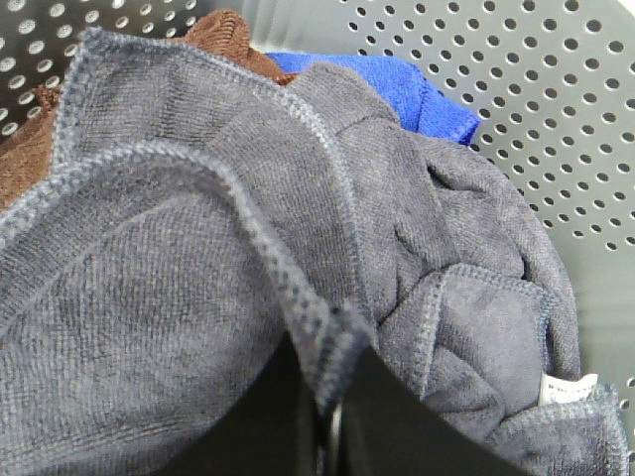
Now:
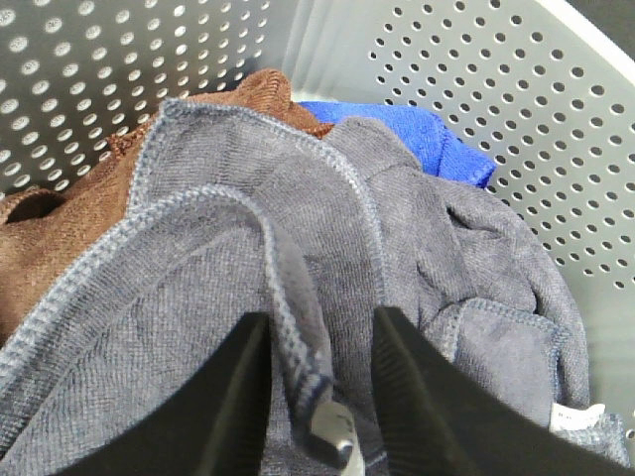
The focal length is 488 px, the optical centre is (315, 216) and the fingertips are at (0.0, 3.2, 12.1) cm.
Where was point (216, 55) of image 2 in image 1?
out of view
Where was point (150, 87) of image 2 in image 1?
[80, 27]
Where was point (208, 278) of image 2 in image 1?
[146, 249]
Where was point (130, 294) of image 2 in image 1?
[58, 267]
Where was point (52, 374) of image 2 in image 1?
out of view
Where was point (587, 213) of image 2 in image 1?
[578, 169]
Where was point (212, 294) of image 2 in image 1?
[152, 267]
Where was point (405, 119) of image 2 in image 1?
[380, 70]
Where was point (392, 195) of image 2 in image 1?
[366, 151]
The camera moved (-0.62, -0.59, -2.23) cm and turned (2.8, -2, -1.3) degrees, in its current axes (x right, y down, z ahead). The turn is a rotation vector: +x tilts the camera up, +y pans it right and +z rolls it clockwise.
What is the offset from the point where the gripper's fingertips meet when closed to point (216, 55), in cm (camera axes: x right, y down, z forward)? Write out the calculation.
Match in image 1: out of view, so can't triangulate
Depth ≈ 20.5 cm
Right of the camera = (x − centre x) × depth ÷ focal length = (216 − 315) × 20.5 ÷ 488 = -4.2 cm
Down from the camera = (y − centre y) × depth ÷ focal length = (55 − 216) × 20.5 ÷ 488 = -6.8 cm
From the fingertips = (right, down, depth) − fingertips = (-4.2, -6.8, 20.5) − (0.0, 3.2, 12.1) = (-4.2, -10.0, 8.4) cm
Between the fingers? no
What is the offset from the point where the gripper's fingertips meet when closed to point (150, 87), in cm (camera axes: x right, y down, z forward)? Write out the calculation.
Match in image 1: (80, 27)
Lens distortion: small
Corrected for the turn = (80, 27) rotated by (-2.8, 2, 1.3) degrees = (108, 52)
Parallax in x = 108 − 150 = -42 px
Pixels from centre = 108 − 315 = -207 px
Depth = (focal length × move right − pixels from centre × move ahead) ÷ parallax = (488 × (-0.62) − (-207) × (-2.23)) ÷ (-42) = (-302.56 − 461.61) ÷ (-42) = -764.17 ÷ (-42) = 18.2 cm
Right of the camera = (x − centre x) × depth ÷ focal length = (150 − 315) × 18.2 ÷ 488 = -6.2 cm
Down from the camera = (y − centre y) × depth ÷ focal length = (87 − 216) × 18.2 ÷ 488 = -4.8 cm
From the fingertips = (right, down, depth) − fingertips = (-6.2, -4.8, 18.2) − (0.0, 3.2, 12.1) = (-6.2, -8.0, 6.1) cm
Between the fingers? no
